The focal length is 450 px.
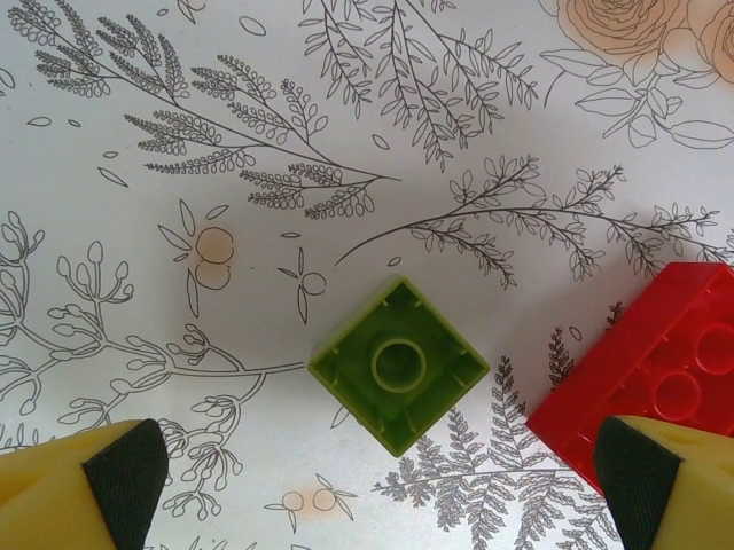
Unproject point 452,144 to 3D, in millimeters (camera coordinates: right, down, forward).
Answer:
(23, -37, 128)

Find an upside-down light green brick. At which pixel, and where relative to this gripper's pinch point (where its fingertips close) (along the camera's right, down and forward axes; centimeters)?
[398, 364], offset (0.6, -1.0, 2.7)

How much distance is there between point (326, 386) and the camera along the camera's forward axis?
0.10 m

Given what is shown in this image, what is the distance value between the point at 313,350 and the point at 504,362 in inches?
2.20

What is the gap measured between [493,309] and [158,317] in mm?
96

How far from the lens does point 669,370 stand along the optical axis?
0.11m

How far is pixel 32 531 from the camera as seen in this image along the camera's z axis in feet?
0.20

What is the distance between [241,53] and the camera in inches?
4.84

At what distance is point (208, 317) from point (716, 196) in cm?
15.4

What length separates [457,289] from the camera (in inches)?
5.10

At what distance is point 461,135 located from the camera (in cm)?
12.8

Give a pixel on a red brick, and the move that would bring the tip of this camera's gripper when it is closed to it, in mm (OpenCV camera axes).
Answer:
(665, 367), offset (73, -11, 19)

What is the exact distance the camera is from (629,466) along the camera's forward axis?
82 millimetres

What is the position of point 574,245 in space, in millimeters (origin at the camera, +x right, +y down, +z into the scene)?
(60, -9, 131)

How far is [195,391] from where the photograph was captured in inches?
4.97

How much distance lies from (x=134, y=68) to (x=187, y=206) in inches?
1.59
